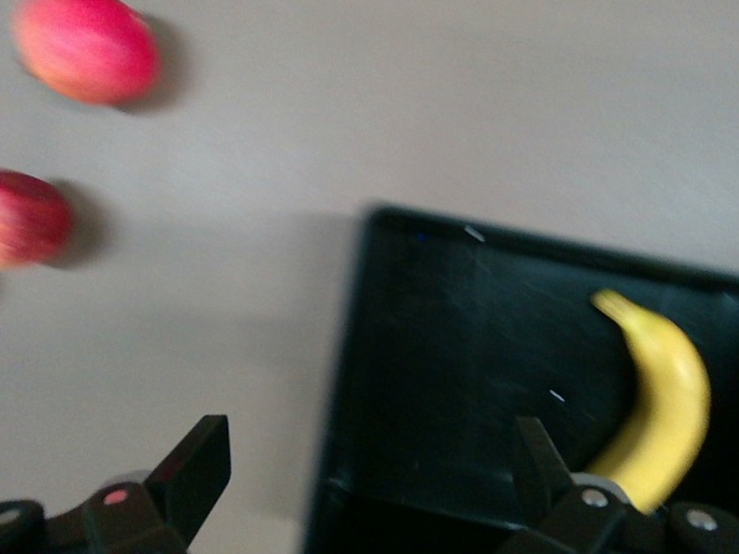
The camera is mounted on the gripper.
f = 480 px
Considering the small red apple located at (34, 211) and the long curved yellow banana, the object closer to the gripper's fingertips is the long curved yellow banana.
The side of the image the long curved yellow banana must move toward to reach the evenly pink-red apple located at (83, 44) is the left.
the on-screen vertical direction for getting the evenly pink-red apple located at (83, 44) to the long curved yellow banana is down
